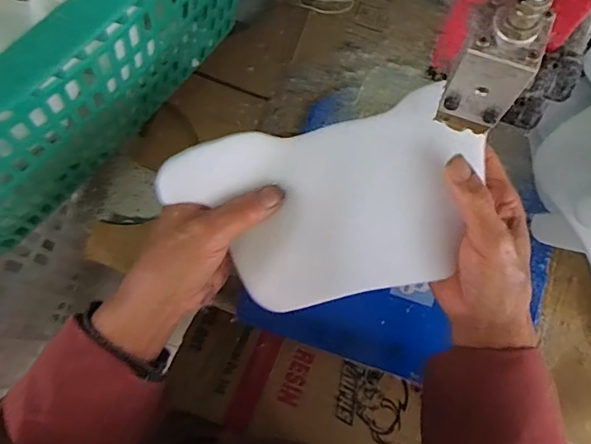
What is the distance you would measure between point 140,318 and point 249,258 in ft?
0.28

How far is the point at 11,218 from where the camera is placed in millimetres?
388

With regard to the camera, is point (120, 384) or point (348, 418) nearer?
point (120, 384)

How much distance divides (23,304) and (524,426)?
0.55 meters

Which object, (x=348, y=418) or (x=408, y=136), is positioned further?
(x=348, y=418)

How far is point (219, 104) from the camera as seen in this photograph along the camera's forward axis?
0.57m

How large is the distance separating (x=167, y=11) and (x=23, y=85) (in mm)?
141

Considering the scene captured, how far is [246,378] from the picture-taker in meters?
0.57

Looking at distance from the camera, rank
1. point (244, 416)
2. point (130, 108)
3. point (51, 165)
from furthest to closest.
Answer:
1. point (244, 416)
2. point (130, 108)
3. point (51, 165)

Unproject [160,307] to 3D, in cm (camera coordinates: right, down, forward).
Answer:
(-9.3, 5.9, 34.0)

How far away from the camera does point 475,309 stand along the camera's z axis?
0.35 meters

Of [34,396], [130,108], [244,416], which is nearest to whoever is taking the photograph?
[34,396]

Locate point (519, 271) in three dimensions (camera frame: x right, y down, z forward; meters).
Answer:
(0.152, 0.034, 0.334)

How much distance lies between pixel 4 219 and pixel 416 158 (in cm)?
31.5

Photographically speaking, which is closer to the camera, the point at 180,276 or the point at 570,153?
the point at 180,276

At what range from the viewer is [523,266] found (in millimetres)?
335

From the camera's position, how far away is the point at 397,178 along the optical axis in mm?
348

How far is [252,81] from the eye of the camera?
0.57 m

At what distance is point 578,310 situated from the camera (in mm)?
515

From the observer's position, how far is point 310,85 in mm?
569

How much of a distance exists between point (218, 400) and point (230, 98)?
341 mm

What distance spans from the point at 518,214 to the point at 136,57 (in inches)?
11.55

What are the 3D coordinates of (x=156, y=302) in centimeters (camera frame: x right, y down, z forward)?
(-9.6, 5.5, 33.8)
